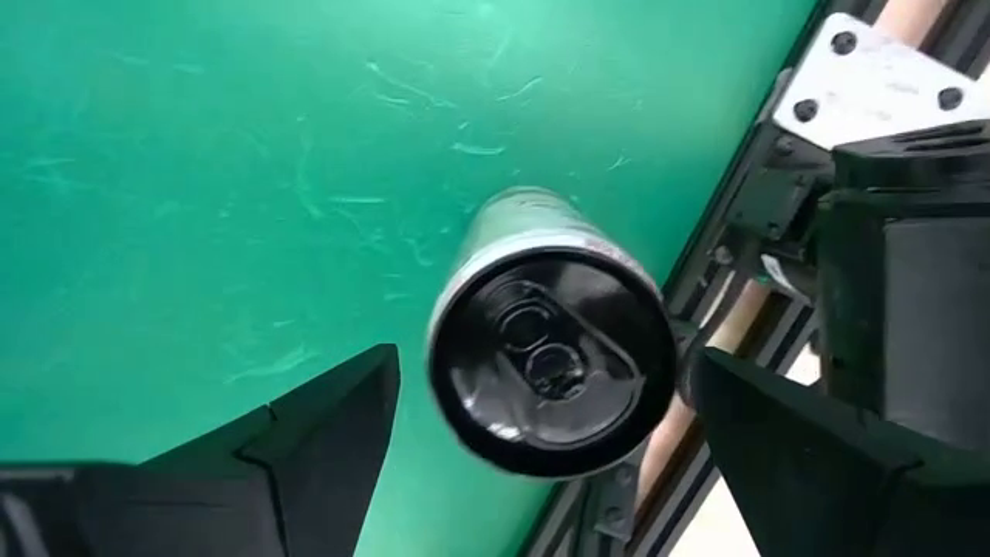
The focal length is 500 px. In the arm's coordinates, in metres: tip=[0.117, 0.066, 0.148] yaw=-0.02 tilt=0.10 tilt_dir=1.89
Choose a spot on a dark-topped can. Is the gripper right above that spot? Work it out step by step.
Dark-topped can: pixel (549, 372)
Spot straight below the gripper: (550, 365)
Gap right in the picture ≈ -0.001 m
Gap up in the picture ≈ 0.005 m
Picture right, in the arm's axes = (cos(yaw), sin(yaw)) = (cos(-0.02), sin(-0.02)) = (1.000, -0.020)
Picture up, in the arm's axes = (-sin(yaw), cos(yaw)) = (0.020, 1.000)
Move = gap right · picture right + gap up · picture up = -0.001 · (1.000, -0.020) + 0.005 · (0.020, 1.000) = (-0.001, 0.005) m
Goal = tip + move = (0.117, 0.066) + (-0.001, 0.005) = (0.116, 0.071) m
Distance to move = √((-0.001)² + 0.005²) = 0.005 m
Lined up (within 0.02 m)? 0.005 < 0.02, so yes
